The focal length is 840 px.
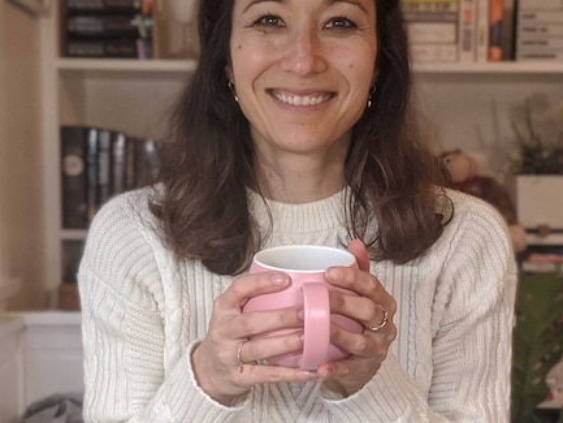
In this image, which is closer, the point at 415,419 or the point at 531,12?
the point at 415,419

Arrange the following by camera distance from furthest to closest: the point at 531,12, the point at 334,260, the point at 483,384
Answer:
the point at 531,12, the point at 483,384, the point at 334,260

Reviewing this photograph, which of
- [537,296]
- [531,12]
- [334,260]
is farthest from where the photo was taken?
[531,12]

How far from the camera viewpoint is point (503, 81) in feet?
8.22

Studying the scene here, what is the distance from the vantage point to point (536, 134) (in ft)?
8.01

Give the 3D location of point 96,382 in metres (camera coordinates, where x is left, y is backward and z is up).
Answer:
(0.23, -1.03, -0.21)

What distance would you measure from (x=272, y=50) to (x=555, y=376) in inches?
62.7

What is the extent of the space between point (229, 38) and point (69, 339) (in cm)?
98

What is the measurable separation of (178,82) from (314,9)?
1533 mm

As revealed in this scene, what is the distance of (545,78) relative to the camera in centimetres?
249

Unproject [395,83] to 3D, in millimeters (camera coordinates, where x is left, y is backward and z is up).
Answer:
(-160, -1174, 178)

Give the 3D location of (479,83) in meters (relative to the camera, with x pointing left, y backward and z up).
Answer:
(-0.60, -2.53, 0.38)

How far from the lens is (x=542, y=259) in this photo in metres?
2.25

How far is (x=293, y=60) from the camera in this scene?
1.00 m

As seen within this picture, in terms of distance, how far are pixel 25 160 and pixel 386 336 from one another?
1471 millimetres

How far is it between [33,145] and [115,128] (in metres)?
0.43

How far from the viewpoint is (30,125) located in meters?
2.11

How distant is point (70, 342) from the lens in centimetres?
185

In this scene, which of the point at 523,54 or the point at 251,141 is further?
the point at 523,54

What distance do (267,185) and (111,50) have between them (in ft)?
3.99

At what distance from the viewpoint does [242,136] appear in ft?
3.83

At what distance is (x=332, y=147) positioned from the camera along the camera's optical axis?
3.74 ft

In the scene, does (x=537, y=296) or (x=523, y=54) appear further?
(x=523, y=54)
